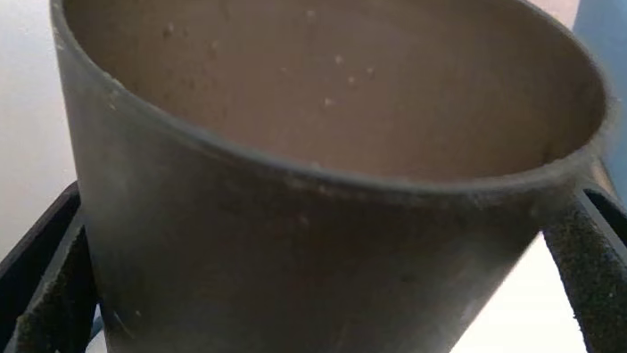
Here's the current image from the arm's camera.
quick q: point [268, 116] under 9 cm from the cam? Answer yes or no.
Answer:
No
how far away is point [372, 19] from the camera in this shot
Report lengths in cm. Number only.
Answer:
15.5
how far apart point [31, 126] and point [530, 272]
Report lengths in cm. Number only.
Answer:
24.7
